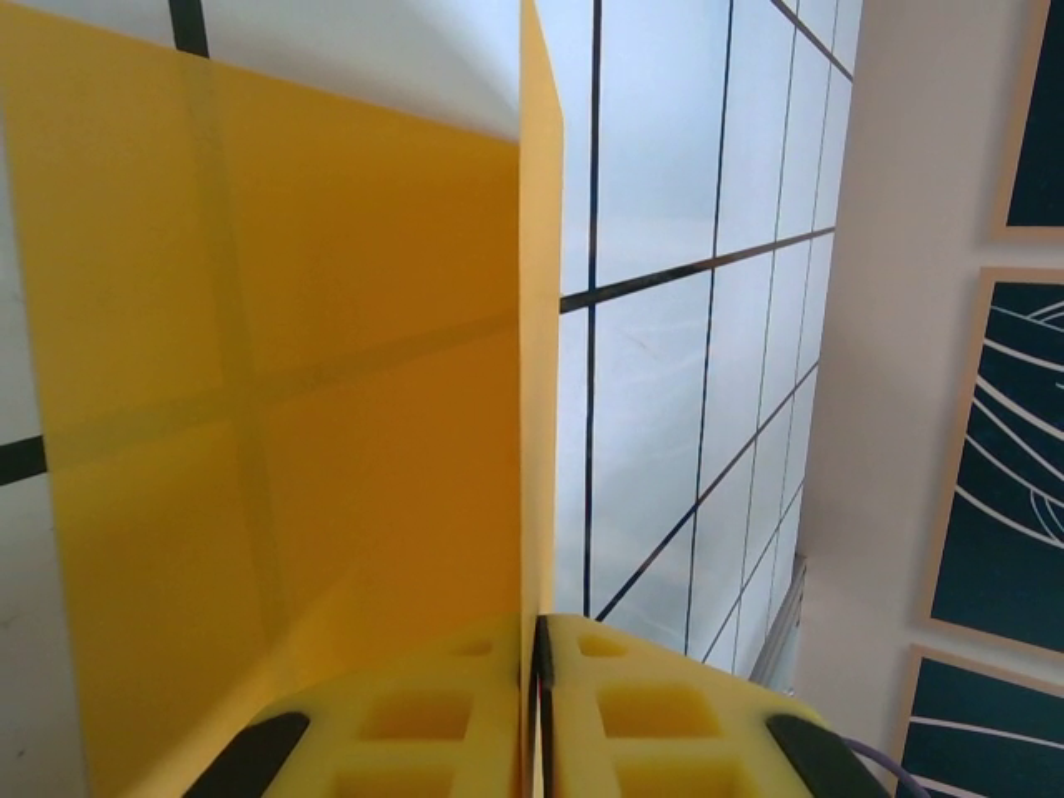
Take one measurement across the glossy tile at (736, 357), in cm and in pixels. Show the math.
Actual span ≈ 9.4 cm
Edge pixels: (729, 461), (743, 261)
Span in the image = √((743 − 729)² + (461 − 261)²) = 200 px
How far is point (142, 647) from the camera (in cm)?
7.9
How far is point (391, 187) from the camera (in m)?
0.101
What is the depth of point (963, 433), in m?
0.532
